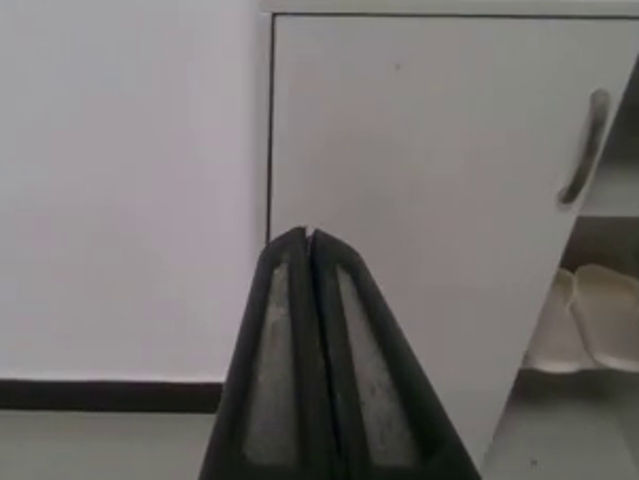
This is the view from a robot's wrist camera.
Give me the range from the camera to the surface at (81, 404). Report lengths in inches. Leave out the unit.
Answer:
37.3
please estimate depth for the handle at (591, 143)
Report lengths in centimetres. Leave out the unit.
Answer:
46.4
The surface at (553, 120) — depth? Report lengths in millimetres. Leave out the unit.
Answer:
457
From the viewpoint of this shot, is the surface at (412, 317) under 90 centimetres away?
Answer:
Yes
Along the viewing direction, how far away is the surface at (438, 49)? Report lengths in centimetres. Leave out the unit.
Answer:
41.9
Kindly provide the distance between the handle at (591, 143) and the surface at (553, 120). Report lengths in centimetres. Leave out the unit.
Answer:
3.1
